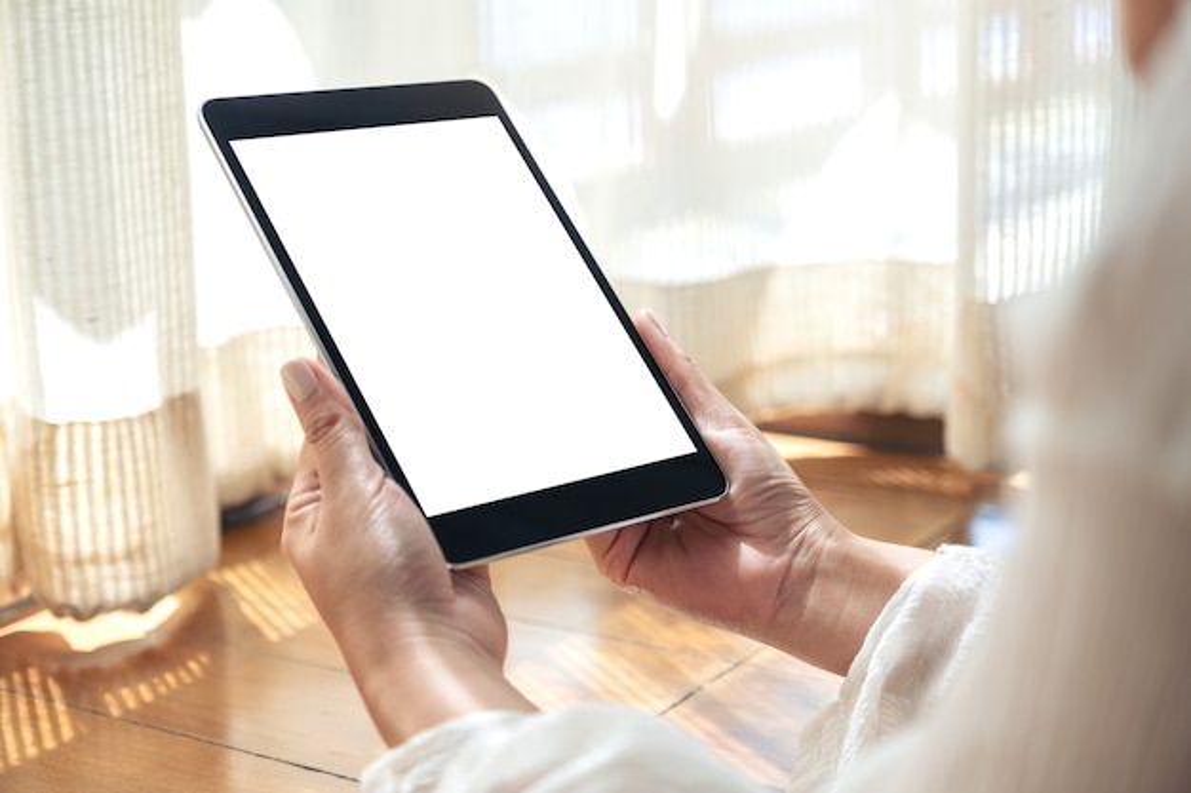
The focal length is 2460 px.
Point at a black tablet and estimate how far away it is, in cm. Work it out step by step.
Position in the image: (461, 314)
Edge pixels: (286, 94), (628, 523)
Apparent size = √((628 − 286)² + (523 − 94)²) = 549 px
True size ≈ 20.3 cm
Distance = focal length × true size ÷ apparent size = 2460 × 20.3 ÷ 549 = 91.0 cm
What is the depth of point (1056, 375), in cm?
57.6
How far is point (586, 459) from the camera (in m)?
0.90
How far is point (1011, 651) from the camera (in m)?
0.59
